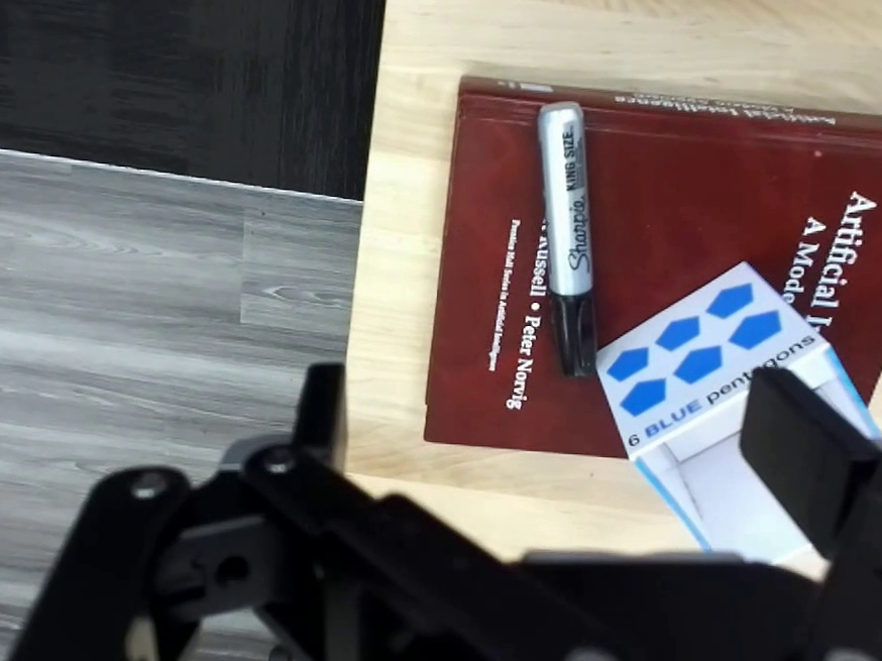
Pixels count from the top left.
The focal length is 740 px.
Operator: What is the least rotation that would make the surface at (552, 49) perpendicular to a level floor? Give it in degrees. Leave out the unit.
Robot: 90
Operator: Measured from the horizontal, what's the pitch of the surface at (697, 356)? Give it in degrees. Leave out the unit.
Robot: 89
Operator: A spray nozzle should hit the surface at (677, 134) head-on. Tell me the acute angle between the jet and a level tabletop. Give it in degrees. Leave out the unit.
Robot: 86
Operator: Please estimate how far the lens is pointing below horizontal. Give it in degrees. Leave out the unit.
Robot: 63
